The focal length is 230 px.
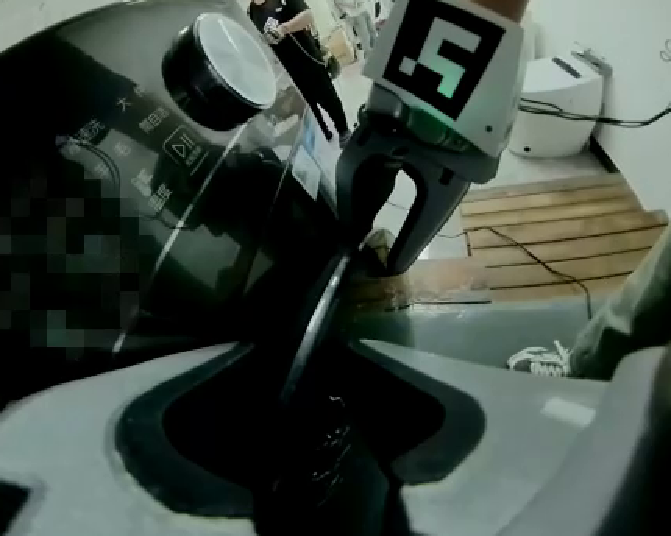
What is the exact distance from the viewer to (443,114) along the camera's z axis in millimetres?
113

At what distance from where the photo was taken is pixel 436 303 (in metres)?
0.841

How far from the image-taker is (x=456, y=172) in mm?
141

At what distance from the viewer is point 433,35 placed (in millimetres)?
88

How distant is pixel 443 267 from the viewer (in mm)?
889

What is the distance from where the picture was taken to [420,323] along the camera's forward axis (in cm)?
82.3

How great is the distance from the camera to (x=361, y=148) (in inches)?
6.60
